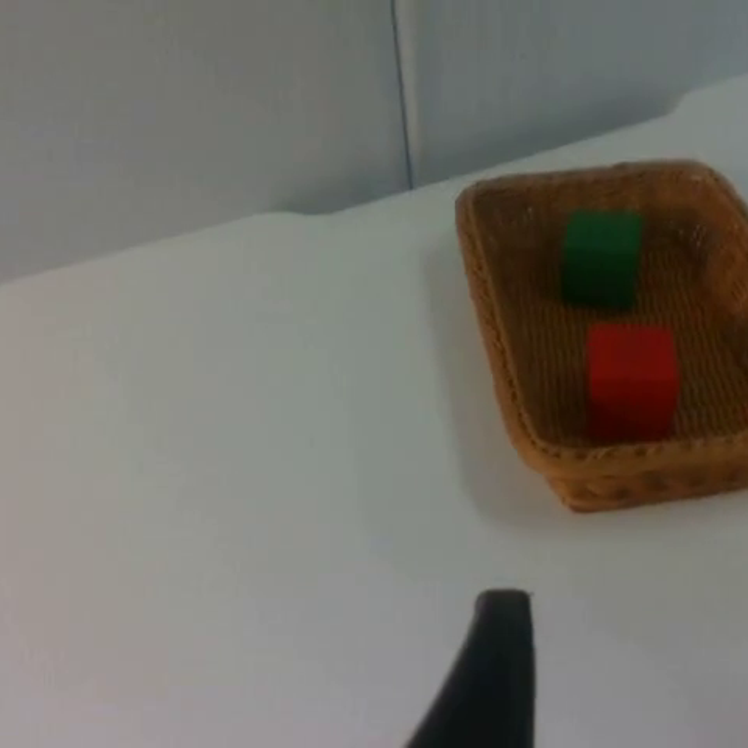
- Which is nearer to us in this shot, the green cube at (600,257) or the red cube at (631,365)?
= red cube
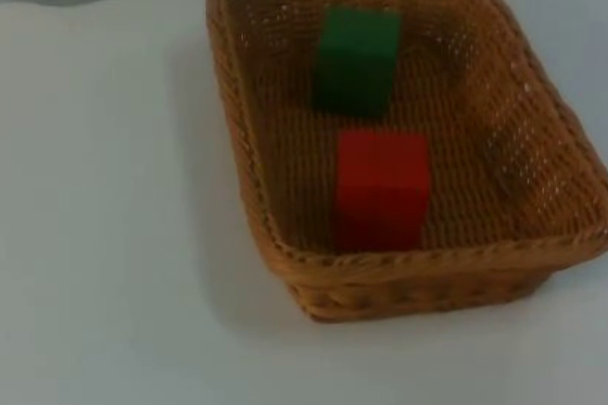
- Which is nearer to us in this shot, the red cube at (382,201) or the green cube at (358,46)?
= red cube
